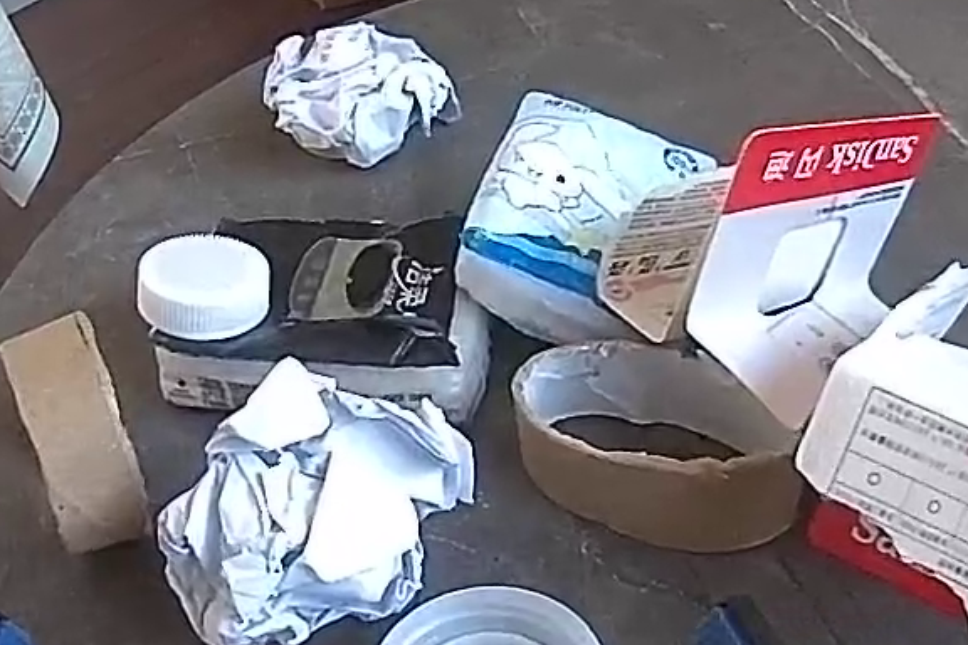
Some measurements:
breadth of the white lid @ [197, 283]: 30mm
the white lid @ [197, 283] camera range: 231mm
